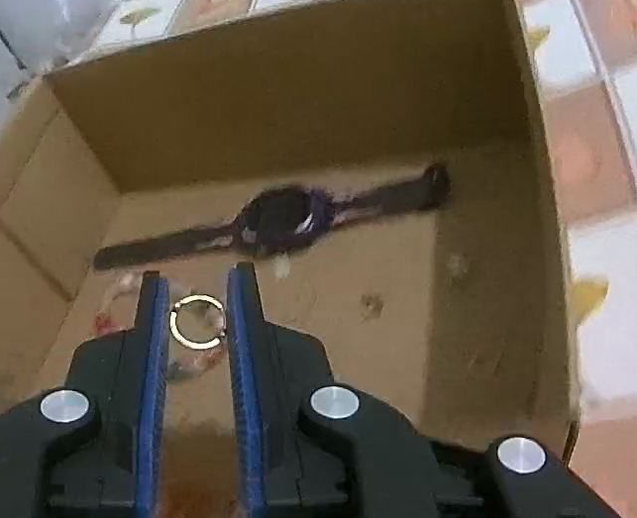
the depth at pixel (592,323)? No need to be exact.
27 cm.

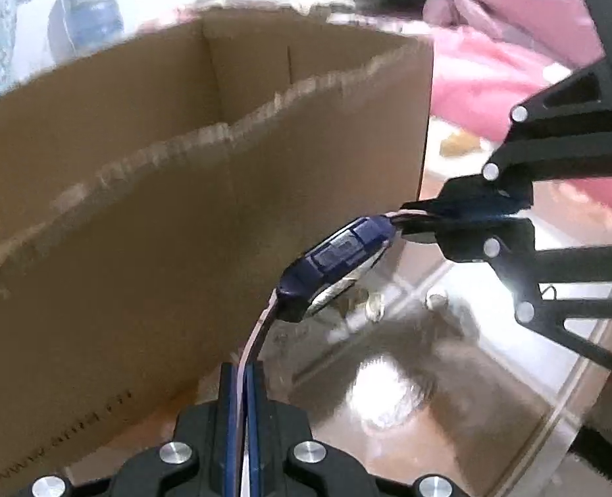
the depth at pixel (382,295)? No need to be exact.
22 cm.

